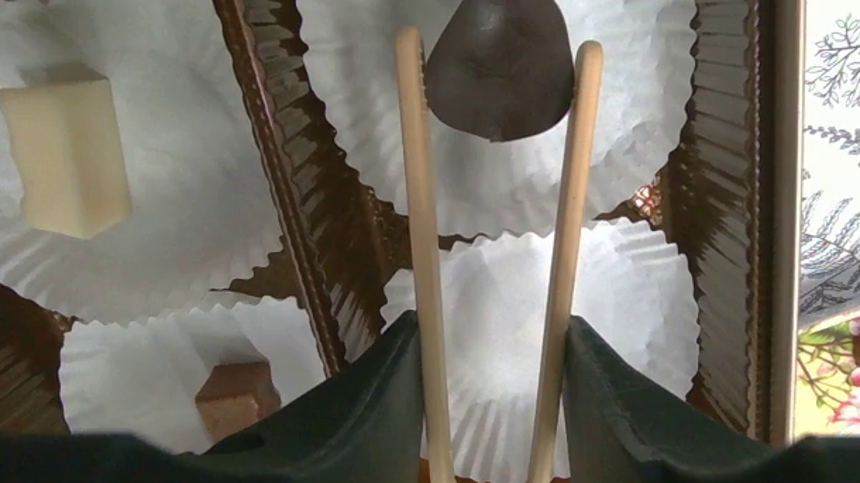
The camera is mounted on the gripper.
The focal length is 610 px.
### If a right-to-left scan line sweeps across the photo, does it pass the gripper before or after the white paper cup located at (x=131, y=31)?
Before

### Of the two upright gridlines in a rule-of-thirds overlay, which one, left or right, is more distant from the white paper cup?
Right

